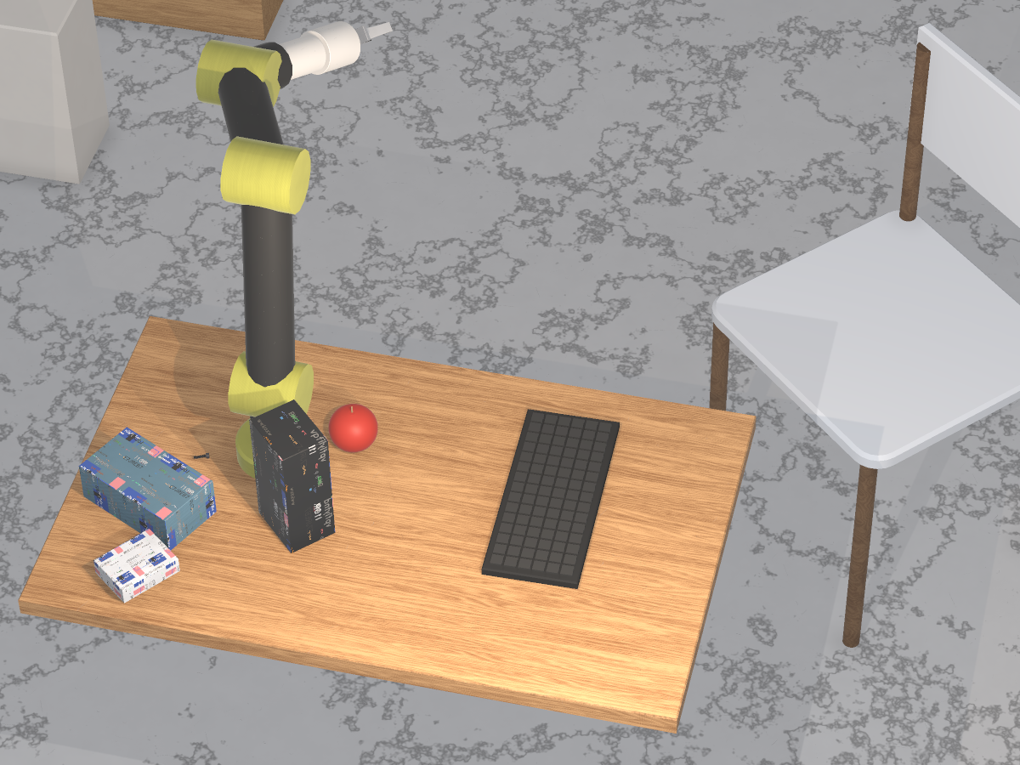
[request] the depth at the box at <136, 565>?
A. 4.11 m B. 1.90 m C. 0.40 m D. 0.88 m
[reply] A. 4.11 m
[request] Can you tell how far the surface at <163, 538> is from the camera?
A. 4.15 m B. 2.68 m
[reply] A. 4.15 m
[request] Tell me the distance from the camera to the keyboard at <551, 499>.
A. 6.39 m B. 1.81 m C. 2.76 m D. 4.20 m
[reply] D. 4.20 m
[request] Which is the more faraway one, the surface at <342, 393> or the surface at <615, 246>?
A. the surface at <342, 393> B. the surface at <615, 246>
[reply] B. the surface at <615, 246>
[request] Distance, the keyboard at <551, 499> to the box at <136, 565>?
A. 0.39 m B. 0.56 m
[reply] B. 0.56 m
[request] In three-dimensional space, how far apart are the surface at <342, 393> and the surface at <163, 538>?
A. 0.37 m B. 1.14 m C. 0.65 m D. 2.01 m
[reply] A. 0.37 m
